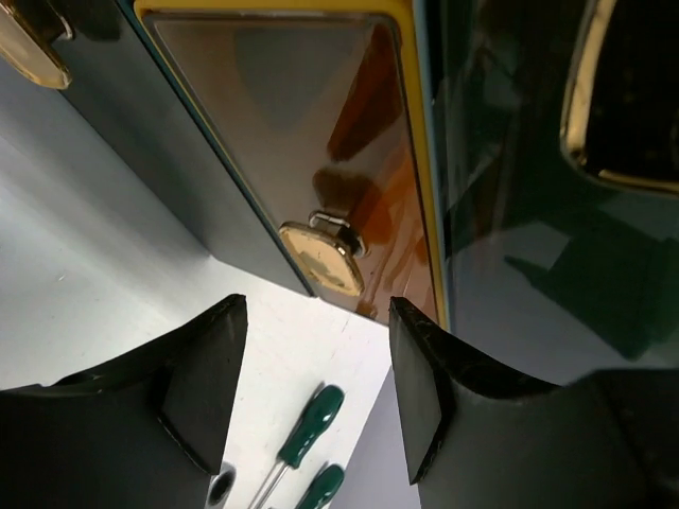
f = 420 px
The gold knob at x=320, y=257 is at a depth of 15 cm.
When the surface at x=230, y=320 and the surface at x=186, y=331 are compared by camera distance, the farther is the surface at x=230, y=320.
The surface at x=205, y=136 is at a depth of 13 cm.
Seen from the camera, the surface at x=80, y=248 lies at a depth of 19 cm.
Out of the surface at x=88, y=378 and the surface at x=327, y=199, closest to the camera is the surface at x=88, y=378.
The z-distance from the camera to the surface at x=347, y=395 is 57 cm.
